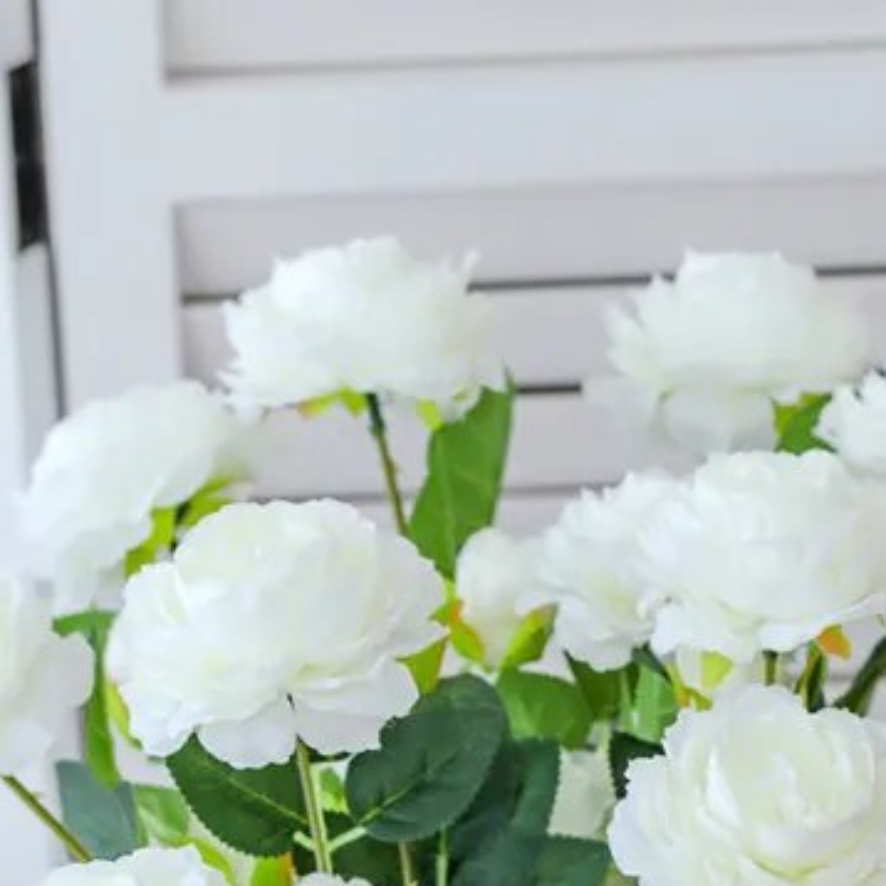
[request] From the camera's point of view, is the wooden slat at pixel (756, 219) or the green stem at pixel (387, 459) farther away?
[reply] the wooden slat
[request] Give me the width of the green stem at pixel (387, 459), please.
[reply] around 0.4 centimetres
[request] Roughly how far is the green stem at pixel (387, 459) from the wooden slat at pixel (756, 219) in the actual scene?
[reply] around 38.6 centimetres
